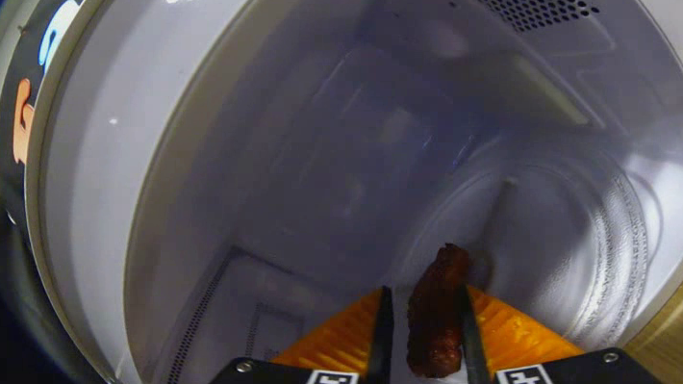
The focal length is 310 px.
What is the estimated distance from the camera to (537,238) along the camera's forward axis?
0.558 ft

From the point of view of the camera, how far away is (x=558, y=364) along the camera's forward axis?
0.058 meters

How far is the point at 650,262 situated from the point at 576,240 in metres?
0.051

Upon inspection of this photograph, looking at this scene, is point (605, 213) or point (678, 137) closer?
point (678, 137)

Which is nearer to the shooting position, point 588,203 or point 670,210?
point 670,210

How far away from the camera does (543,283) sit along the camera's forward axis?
0.151 meters

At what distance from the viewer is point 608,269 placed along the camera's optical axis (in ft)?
0.380

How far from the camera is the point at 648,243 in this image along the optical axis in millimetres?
100

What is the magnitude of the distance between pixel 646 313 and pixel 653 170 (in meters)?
0.091

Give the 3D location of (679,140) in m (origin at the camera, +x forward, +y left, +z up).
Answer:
(0.081, -0.156, 0.024)

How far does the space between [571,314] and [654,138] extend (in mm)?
119

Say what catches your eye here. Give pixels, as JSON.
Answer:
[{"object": "clear glass turntable", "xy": [599, 237]}, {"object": "white microwave", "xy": [109, 92]}]

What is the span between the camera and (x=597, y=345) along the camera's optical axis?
0.100 metres

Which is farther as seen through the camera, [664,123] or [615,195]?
[615,195]

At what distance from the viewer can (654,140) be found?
0.101 meters

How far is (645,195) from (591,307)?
0.076m

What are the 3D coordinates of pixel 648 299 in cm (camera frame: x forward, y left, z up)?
(8.7, -13.9, -6.7)

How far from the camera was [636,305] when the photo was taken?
0.092 meters
